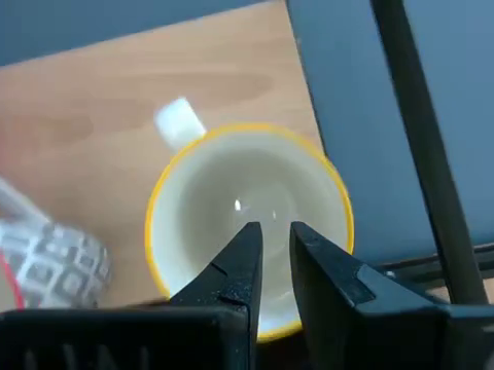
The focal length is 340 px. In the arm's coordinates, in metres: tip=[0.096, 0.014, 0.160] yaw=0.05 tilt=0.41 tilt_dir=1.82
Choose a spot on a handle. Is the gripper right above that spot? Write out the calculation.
Handle: at (180, 126)
Where the gripper would land: (281, 215)
Error right in the picture: about -0.073 m
Error up in the picture: about 0.066 m
Picture right, in the arm's axes = (cos(yaw), sin(yaw)) = (cos(0.05), sin(0.05)) = (0.999, 0.050)
Picture up, in the arm's axes = (-sin(yaw), cos(yaw)) = (-0.050, 0.999)
Move = error right * picture right + error up * picture up = -0.073 * (0.999, 0.050) + 0.066 * (-0.050, 0.999) = (-0.076, 0.062) m
Target = tip + move = (0.096, 0.014) + (-0.076, 0.062) = (0.020, 0.076) m
Distance to move = sqrt((-0.076)^2 + 0.062^2) = 0.098 m
Lined up (within 0.02 m)? 0.098 >= 0.02, so no
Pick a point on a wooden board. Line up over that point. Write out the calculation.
Wooden board: at (54, 111)
Where the gripper would land: (281, 215)
Error right in the picture: about -0.165 m
Error up in the picture: about 0.076 m
Picture right, in the arm's axes = (cos(yaw), sin(yaw)) = (cos(0.05), sin(0.05)) = (0.999, 0.050)
Picture up, in the arm's axes = (-sin(yaw), cos(yaw)) = (-0.050, 0.999)
Move = error right * picture right + error up * picture up = -0.165 * (0.999, 0.050) + 0.076 * (-0.050, 0.999) = (-0.169, 0.068) m
Target = tip + move = (0.096, 0.014) + (-0.169, 0.068) = (-0.073, 0.082) m
Distance to move = sqrt((-0.169)^2 + 0.068^2) = 0.182 m
Lined up already (within 0.02 m)? 0.182 >= 0.02, so no
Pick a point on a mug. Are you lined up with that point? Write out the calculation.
Mug: at (57, 257)
Where the gripper would land: (281, 215)
Error right in the picture: about -0.124 m
Error up in the picture: about -0.020 m
Picture right, in the arm's axes = (cos(yaw), sin(yaw)) = (cos(0.05), sin(0.05)) = (0.999, 0.050)
Picture up, in the arm's axes = (-sin(yaw), cos(yaw)) = (-0.050, 0.999)
Move = error right * picture right + error up * picture up = -0.124 * (0.999, 0.050) + (-0.020) * (-0.050, 0.999) = (-0.123, -0.026) m
Target = tip + move = (0.096, 0.014) + (-0.123, -0.026) = (-0.027, -0.012) m
Distance to move = sqrt((-0.123)^2 + (-0.026)^2) = 0.126 m
Lined up (within 0.02 m)? 0.126 >= 0.02, so no
